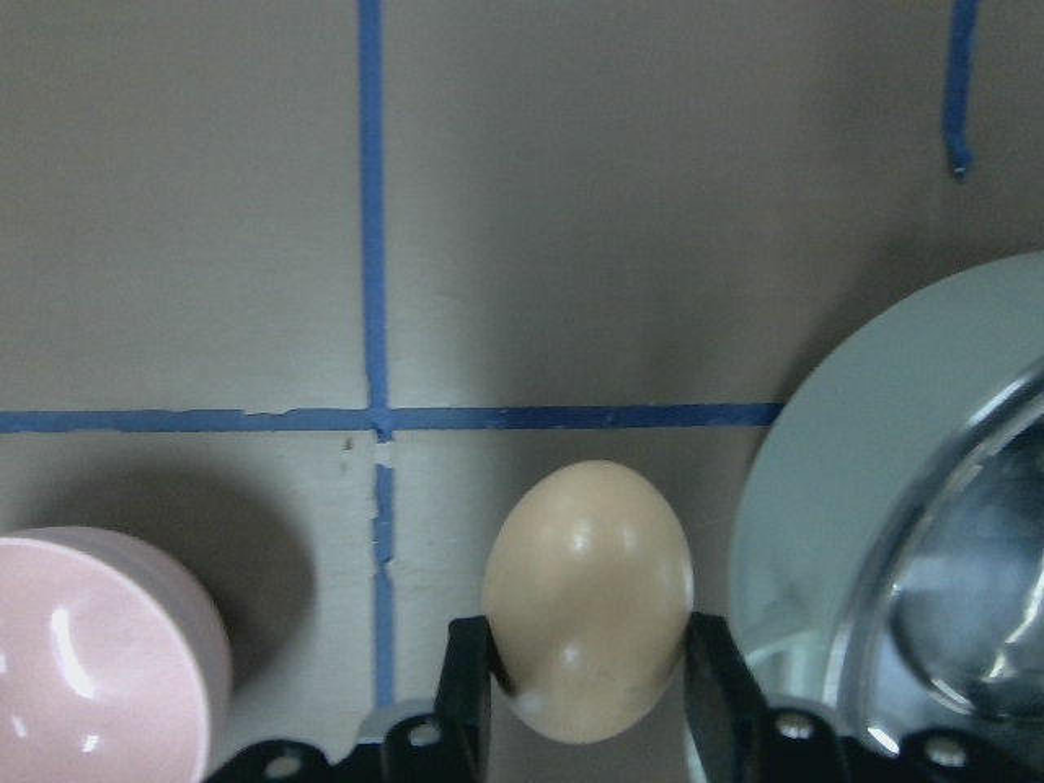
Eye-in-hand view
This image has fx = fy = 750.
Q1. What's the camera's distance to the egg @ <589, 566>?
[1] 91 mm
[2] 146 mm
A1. [2] 146 mm

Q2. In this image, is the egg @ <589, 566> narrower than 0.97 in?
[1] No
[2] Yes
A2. [1] No

